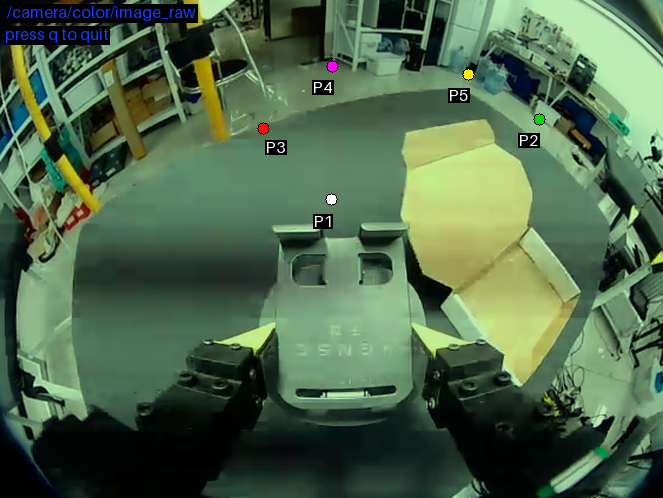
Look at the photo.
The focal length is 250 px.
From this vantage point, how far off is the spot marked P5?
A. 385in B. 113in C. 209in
B
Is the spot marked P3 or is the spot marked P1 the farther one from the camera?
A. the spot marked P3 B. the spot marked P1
A
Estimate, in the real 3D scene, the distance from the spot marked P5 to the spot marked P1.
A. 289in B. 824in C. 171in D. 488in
C
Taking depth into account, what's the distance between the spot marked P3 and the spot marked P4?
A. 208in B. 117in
B
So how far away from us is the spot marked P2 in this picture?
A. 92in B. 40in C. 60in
A
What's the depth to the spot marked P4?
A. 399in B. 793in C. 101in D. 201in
C
